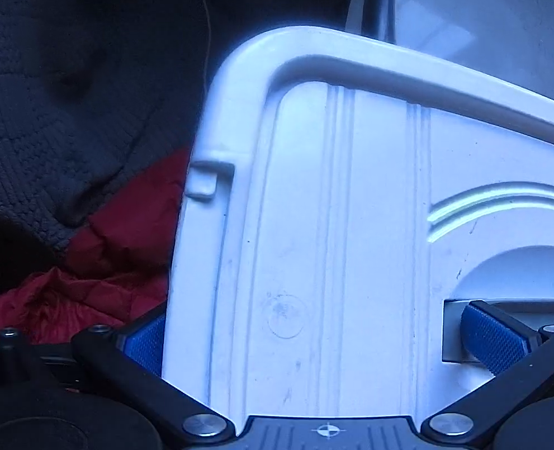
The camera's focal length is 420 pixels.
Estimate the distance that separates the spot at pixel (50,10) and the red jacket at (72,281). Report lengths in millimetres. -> about 245 millimetres
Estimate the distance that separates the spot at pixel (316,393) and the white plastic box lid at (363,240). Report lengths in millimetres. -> about 51 millimetres
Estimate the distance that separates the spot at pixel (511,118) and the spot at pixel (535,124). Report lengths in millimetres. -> about 14 millimetres
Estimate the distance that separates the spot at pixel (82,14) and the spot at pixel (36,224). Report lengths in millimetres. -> about 208 millimetres
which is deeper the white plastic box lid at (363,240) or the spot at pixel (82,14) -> the spot at pixel (82,14)
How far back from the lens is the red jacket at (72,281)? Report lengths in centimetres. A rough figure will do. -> about 36 centimetres
